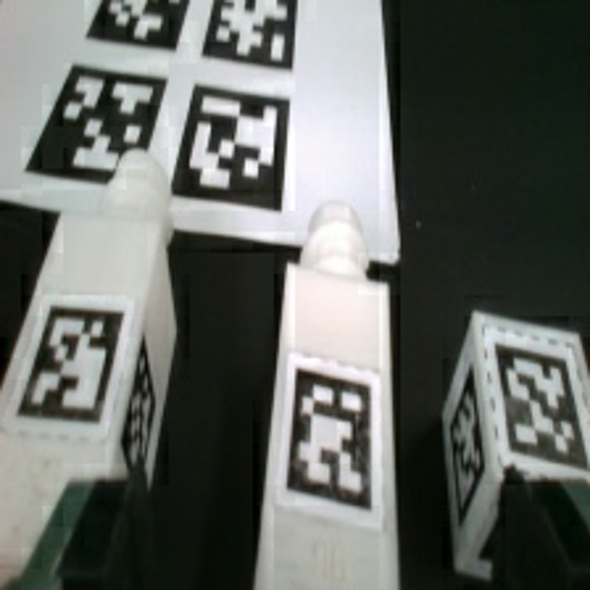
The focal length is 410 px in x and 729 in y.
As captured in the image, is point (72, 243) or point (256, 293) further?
point (256, 293)

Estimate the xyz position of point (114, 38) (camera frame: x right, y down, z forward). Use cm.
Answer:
(-9.8, -7.5, 22.2)

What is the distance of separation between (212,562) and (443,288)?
10.5 cm

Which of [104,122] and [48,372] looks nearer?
[48,372]

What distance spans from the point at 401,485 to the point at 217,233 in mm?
90

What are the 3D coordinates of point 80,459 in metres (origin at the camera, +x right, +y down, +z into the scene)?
(-0.050, 0.022, 0.096)

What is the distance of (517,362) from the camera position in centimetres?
11.5

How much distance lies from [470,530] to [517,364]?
2.9 cm

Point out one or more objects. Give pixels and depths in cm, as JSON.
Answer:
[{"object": "marker board", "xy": [185, 106], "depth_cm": 20.3}]

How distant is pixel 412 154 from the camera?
0.655 ft

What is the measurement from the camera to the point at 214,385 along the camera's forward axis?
0.142 metres

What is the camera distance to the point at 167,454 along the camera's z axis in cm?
13.1

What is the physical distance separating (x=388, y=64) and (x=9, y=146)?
0.611 ft

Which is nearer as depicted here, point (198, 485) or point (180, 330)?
point (198, 485)

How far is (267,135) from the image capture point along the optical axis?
198 mm

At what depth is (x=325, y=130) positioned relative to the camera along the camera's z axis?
0.663ft

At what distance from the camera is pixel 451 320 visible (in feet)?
0.525

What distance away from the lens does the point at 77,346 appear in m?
0.108
